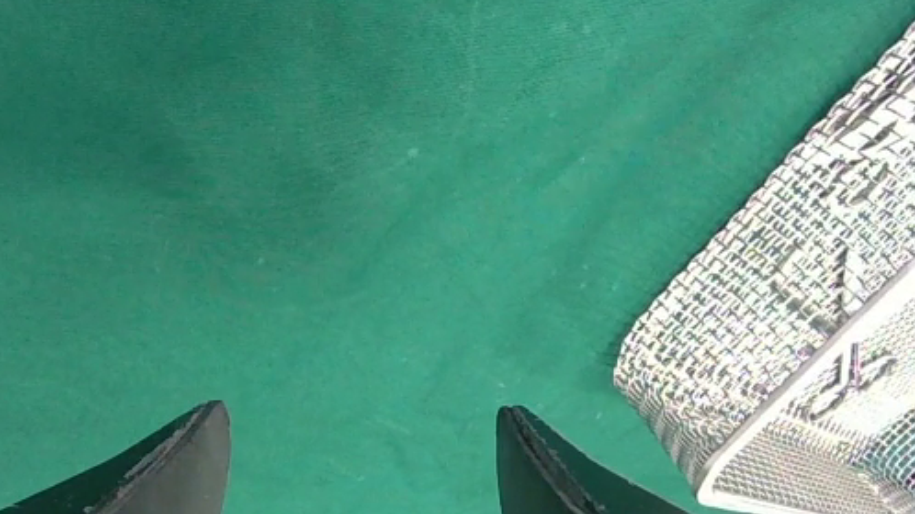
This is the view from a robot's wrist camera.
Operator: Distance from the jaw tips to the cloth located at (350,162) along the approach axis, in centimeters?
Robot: 7.6
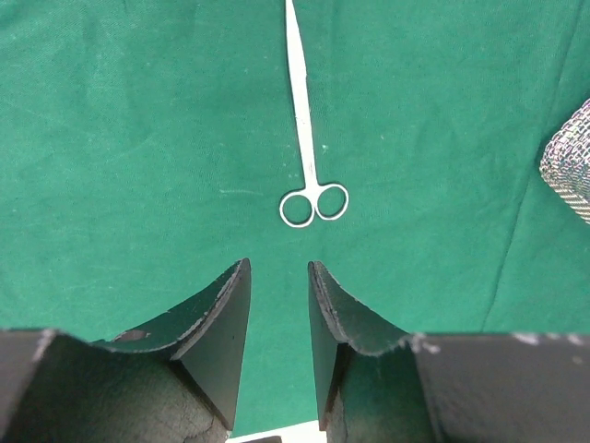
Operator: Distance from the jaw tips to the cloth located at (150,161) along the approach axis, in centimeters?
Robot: 10.4
